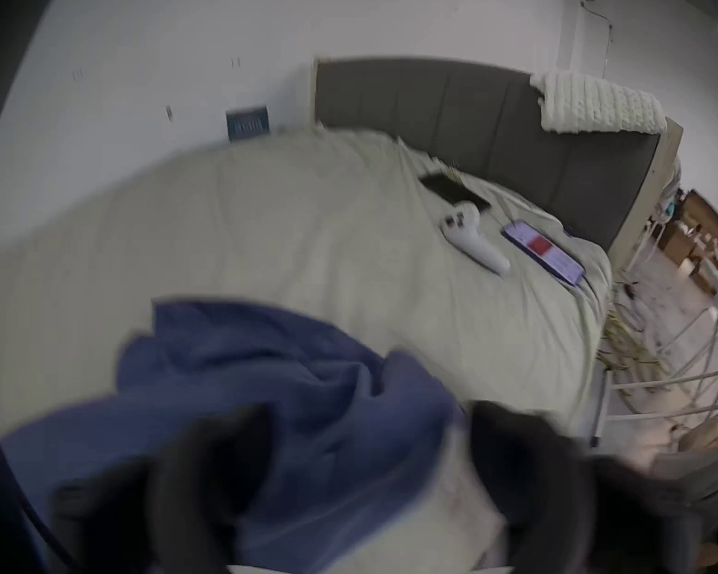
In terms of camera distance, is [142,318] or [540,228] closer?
[142,318]

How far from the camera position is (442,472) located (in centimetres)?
15.6

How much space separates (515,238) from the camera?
363 millimetres

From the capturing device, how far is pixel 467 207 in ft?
1.15

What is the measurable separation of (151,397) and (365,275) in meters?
0.25

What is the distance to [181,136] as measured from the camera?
731 millimetres

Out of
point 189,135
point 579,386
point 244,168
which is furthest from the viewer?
point 189,135

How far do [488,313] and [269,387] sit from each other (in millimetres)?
230

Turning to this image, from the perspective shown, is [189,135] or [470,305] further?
[189,135]

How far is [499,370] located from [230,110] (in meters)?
1.15

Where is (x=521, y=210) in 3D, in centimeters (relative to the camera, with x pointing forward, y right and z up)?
(42.6, 31.0, 14.7)

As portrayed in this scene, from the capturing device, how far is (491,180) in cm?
50.5

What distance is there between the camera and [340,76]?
71.2 cm

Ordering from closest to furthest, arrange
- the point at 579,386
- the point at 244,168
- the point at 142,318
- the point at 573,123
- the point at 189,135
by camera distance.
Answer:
the point at 579,386, the point at 142,318, the point at 573,123, the point at 244,168, the point at 189,135

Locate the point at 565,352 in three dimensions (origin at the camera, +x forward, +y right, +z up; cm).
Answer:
(23.1, 23.3, -7.5)

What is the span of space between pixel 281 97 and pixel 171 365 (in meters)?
1.12

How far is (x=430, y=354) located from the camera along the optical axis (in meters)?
0.23

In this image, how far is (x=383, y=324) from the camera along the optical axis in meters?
0.25

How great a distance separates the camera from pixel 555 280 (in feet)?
1.01

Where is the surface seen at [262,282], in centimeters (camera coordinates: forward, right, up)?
(27.1, -10.4, 0.5)

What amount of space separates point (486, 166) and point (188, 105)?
1.01 meters

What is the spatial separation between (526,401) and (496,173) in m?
0.49

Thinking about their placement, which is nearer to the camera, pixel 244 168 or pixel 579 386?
pixel 579 386
